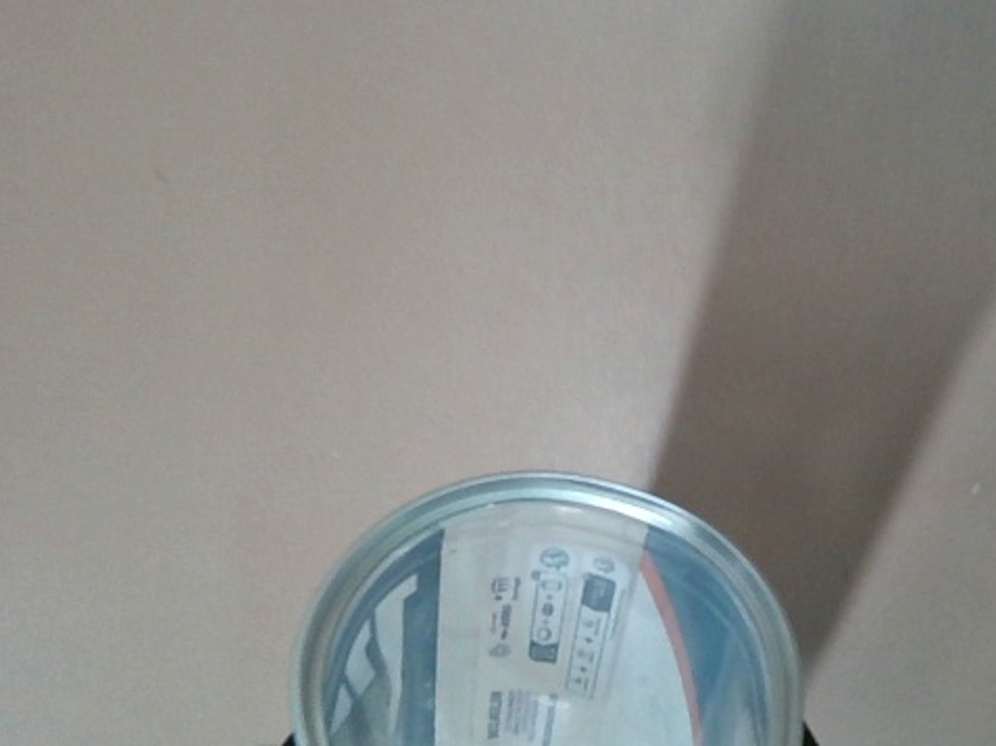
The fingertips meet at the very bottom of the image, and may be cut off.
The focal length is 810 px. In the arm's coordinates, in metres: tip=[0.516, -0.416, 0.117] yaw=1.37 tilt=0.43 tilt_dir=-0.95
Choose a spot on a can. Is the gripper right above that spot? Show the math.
Can: pixel (549, 686)
Going straight down, the gripper lands at: (574, 707)
Error right in the image: about -0.005 m
Error up in the image: about 0.005 m
Image right, in the arm's axes = (cos(yaw), sin(yaw)) = (cos(1.37), sin(1.37)) = (0.199, 0.980)
Image up, in the arm's axes = (-sin(yaw), cos(yaw)) = (-0.980, 0.199)
Move = error right * image right + error up * image up = -0.005 * (0.199, 0.980) + 0.005 * (-0.980, 0.199) = (-0.006, -0.004) m
Goal = tip + move = (0.516, -0.416) + (-0.006, -0.004) = (0.510, -0.420) m
Length of the move = sqrt((-0.006)^2 + (-0.004)^2) = 0.007 m
Lined up (within 0.02 m)? 0.007 < 0.02, so yes
